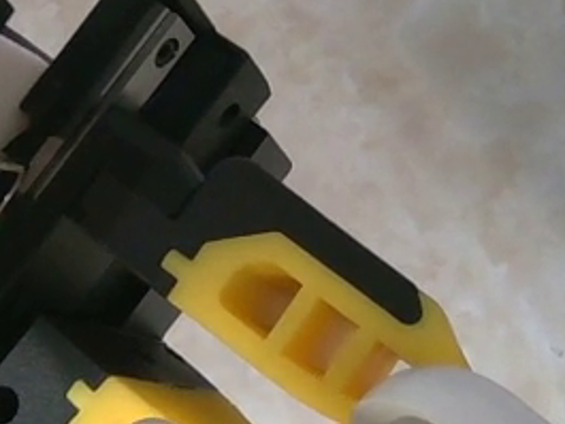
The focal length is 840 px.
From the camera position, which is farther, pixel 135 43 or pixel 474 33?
pixel 474 33

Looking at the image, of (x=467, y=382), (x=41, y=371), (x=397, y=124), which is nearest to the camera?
(x=467, y=382)

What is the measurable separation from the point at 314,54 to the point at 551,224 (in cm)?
16.2

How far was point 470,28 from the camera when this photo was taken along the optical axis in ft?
1.486

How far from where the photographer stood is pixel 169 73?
6.25 inches

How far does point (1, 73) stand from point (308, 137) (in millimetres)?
336

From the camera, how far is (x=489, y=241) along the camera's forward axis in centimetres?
41.0

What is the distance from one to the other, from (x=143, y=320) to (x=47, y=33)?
1.445ft

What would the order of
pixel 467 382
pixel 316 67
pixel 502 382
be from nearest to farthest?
1. pixel 467 382
2. pixel 502 382
3. pixel 316 67

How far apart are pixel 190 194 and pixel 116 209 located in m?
0.012

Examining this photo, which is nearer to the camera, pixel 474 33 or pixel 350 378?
pixel 350 378

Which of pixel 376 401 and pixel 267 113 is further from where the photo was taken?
pixel 267 113

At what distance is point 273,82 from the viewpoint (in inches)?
19.02

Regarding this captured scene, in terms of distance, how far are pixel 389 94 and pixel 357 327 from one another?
33.7 centimetres

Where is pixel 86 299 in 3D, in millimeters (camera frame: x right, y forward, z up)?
(-35, 148, -16)

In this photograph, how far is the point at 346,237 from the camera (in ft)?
0.427

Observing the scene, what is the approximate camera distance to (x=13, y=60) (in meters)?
0.134

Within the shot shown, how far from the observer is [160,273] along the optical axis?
0.422 ft

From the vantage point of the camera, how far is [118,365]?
0.135 m

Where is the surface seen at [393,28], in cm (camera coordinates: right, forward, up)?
(5.9, 46.8, 10.0)

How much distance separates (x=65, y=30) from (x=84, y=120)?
0.446 m

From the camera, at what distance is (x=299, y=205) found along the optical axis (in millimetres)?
130

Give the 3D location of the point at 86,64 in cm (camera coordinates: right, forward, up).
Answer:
(-3.4, 14.1, 2.5)
